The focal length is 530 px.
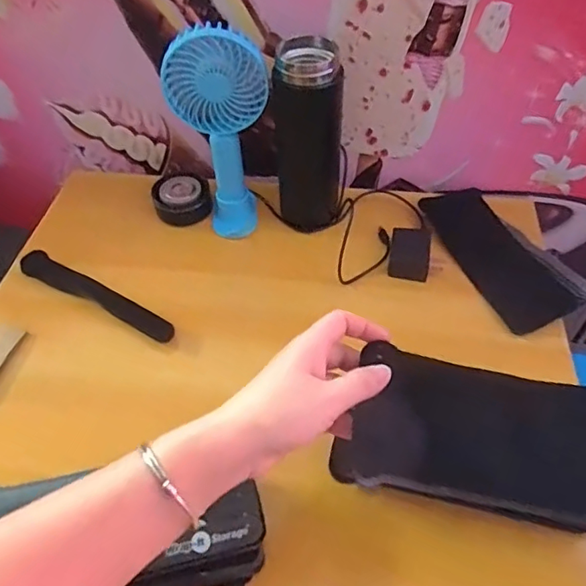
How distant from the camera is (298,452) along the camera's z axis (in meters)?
0.456

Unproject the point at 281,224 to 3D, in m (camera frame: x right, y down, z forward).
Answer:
(-0.014, -0.084, 0.648)

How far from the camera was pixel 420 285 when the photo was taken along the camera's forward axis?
1.883 ft

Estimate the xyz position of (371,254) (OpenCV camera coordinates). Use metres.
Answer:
(0.089, -0.044, 0.600)

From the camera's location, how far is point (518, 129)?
2.066 feet

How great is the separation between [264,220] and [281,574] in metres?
0.388

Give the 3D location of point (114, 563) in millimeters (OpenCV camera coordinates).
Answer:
(-89, 135, 264)

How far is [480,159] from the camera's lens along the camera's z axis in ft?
2.196

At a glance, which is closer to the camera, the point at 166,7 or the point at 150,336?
the point at 150,336

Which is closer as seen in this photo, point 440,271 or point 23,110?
point 440,271

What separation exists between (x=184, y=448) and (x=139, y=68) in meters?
0.542

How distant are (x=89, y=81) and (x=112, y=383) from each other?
1.318ft

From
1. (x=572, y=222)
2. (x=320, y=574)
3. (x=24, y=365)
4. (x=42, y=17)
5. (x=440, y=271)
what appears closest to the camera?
(x=320, y=574)

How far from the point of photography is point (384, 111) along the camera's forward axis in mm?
639

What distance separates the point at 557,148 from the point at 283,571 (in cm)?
56.0

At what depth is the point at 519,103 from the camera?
606 millimetres

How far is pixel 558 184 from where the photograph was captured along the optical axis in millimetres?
675

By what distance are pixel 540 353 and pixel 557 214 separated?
0.913 feet

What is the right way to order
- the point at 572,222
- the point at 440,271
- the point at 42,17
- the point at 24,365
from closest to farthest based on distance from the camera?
the point at 24,365 → the point at 440,271 → the point at 42,17 → the point at 572,222

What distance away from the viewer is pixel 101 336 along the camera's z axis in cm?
53.0

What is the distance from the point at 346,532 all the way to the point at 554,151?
0.504 meters

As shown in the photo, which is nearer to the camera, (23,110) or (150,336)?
(150,336)

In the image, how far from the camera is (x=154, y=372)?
0.522 meters
